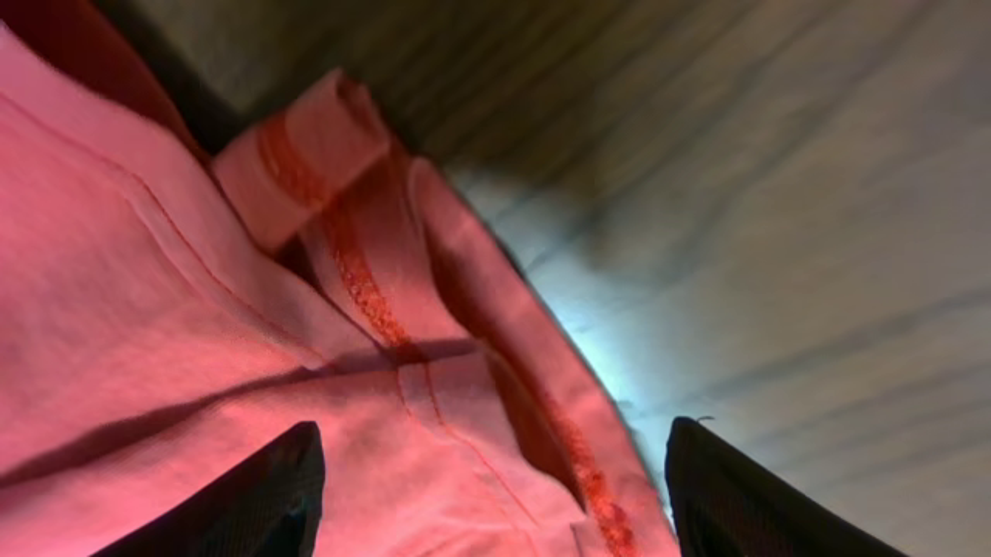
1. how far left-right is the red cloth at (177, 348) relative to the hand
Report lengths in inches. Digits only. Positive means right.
-2.6
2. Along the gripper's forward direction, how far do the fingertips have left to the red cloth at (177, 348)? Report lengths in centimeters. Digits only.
1.8
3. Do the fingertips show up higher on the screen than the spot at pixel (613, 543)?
yes
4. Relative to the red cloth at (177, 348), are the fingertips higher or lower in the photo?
lower
